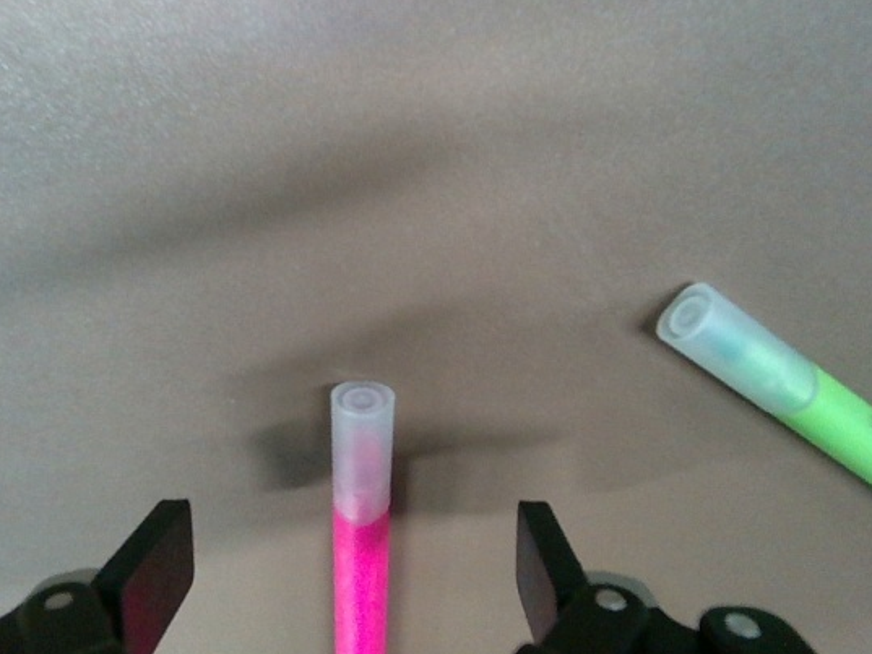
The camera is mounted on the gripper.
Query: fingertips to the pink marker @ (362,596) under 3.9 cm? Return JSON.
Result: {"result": true}
